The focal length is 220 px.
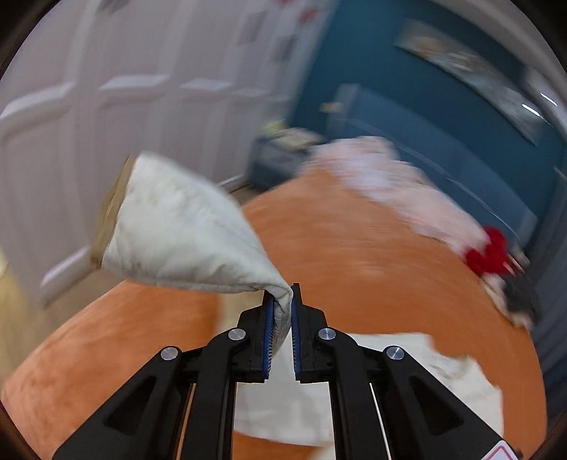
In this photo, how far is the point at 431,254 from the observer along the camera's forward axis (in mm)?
808

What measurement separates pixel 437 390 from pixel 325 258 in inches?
19.60

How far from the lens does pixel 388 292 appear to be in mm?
512

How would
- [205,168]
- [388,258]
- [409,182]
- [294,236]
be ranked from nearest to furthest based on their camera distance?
[294,236], [388,258], [409,182], [205,168]

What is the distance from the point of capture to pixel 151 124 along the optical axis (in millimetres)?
689

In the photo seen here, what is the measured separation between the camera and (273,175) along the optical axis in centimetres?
156.8

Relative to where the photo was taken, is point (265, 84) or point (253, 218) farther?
point (265, 84)

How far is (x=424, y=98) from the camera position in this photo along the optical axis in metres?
1.138

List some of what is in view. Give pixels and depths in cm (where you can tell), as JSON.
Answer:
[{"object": "bed", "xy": [372, 255], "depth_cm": 62.8}, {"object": "sleeve", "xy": [177, 234]}]

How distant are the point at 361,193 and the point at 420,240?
0.382 meters

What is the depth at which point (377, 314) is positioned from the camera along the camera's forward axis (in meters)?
0.435

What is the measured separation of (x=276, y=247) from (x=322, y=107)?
1.486 metres

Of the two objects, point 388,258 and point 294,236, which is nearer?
point 294,236

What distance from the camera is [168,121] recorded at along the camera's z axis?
0.758 m

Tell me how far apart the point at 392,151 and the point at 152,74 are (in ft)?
4.720

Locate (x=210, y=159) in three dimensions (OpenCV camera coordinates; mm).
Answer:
(-438, -462, 1187)

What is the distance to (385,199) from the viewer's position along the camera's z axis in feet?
3.426

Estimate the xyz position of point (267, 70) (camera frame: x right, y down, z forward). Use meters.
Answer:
(-0.111, -1.091, 1.133)
